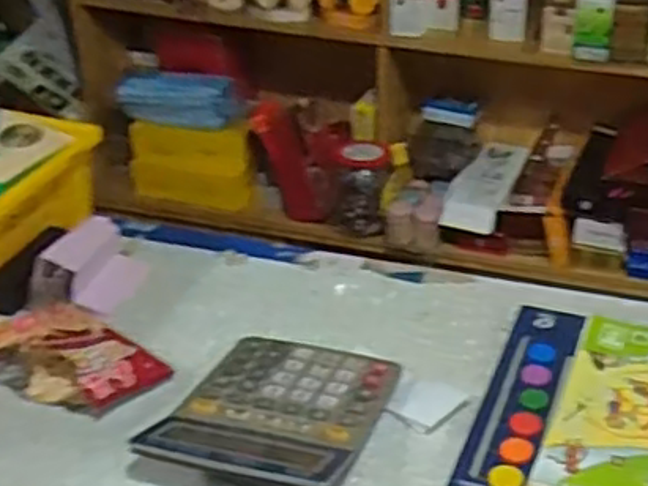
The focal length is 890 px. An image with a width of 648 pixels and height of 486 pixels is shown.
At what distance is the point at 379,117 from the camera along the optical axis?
1704 mm

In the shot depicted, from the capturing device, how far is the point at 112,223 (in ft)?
3.294

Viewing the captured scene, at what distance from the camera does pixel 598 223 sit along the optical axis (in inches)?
61.14

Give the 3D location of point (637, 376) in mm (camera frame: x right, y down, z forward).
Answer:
(277, 118, 751)

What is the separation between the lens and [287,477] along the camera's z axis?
2.079 feet

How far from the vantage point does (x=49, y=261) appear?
925 millimetres

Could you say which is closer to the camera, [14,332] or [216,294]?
[14,332]

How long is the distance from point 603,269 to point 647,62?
373mm

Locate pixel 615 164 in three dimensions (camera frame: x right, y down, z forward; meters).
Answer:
(0.498, -0.135, 1.470)

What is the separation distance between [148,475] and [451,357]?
0.286 metres

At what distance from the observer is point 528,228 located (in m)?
1.674

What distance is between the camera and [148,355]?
83.9cm

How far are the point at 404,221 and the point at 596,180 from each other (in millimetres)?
358

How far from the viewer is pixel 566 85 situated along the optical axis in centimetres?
170.5

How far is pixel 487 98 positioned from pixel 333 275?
2.916 feet

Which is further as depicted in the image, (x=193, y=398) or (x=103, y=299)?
(x=103, y=299)

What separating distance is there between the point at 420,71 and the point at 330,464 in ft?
3.921

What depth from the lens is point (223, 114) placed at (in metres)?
1.769

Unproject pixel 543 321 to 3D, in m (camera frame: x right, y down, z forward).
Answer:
(0.218, 0.077, 0.861)

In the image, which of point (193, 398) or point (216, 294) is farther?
point (216, 294)

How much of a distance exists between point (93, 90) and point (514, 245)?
0.909m
